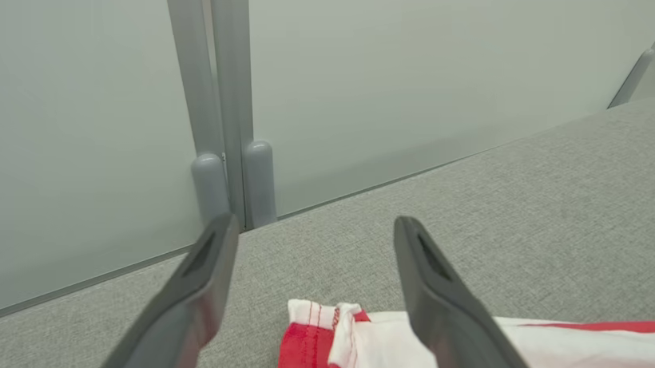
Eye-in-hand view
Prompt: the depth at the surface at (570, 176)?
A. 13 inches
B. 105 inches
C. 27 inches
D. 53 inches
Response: A

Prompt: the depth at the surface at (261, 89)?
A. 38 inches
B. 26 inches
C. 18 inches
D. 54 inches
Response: C

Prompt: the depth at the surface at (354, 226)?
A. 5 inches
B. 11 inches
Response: B

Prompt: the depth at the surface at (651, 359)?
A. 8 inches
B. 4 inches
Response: A

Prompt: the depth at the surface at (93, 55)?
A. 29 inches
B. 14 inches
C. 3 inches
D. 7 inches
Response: B

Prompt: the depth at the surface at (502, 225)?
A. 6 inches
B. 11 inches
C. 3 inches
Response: B

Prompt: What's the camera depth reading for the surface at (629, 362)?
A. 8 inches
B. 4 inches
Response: A

